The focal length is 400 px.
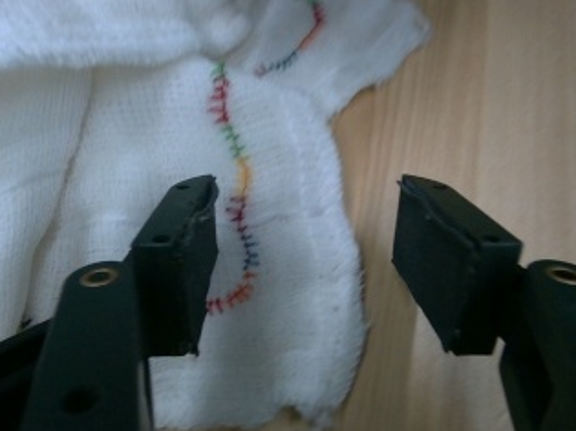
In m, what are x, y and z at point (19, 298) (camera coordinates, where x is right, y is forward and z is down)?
(-0.066, 0.095, 0.020)

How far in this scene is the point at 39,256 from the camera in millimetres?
102

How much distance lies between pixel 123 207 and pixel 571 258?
4.87 inches

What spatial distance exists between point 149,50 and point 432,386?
0.369 ft

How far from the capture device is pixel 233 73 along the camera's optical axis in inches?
4.58

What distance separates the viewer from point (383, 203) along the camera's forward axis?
118 mm

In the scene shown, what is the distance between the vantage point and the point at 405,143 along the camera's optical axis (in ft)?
0.415

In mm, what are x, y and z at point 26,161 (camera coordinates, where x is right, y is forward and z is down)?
(-66, 98, -14)

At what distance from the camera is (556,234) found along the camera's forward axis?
11.5 cm

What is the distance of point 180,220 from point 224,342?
0.132ft

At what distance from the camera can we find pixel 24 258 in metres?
0.098

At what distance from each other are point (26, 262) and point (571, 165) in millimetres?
159

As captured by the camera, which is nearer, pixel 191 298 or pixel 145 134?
pixel 191 298

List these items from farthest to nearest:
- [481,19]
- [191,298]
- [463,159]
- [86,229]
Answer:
[481,19]
[463,159]
[86,229]
[191,298]

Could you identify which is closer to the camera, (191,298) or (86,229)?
(191,298)

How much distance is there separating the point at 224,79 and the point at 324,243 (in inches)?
2.18

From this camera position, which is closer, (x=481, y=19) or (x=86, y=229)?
(x=86, y=229)

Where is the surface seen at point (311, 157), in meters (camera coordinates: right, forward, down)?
(0.007, 0.117, -0.017)

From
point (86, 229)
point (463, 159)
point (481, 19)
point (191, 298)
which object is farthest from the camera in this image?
point (481, 19)

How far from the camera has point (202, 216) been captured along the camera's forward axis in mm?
83

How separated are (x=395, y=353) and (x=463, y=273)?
40 millimetres

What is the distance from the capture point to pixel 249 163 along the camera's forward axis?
0.115m

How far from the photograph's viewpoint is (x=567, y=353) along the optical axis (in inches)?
2.06
